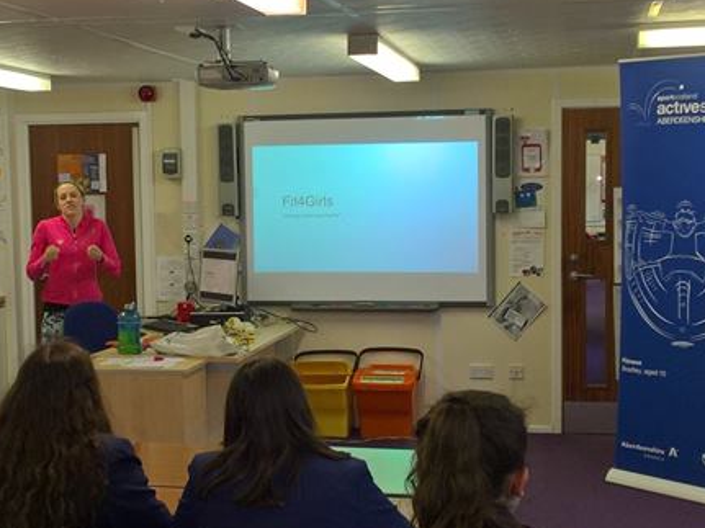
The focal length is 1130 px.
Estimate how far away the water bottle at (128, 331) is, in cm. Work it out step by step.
Edge pixels: (130, 303), (130, 354)
Physical size ≈ 28.3 cm
Size in pixels = 354 − 303 = 51 px
Distance from the camera = focal length × physical size / size in pixels = 1130 × 28.3 / 51 = 627.0 cm
